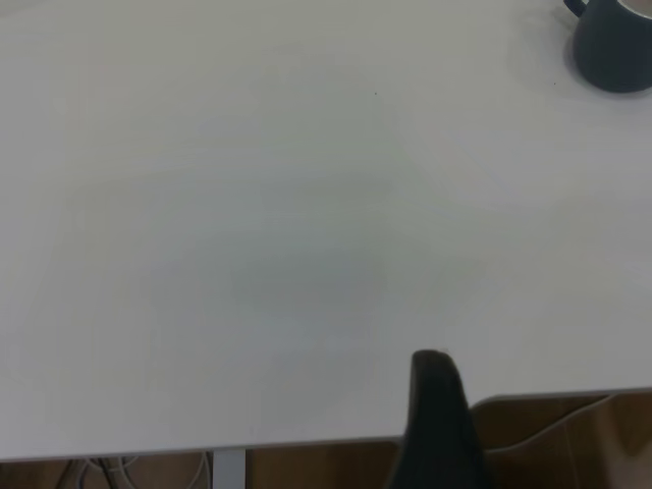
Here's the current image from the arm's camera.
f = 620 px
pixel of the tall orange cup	not visible
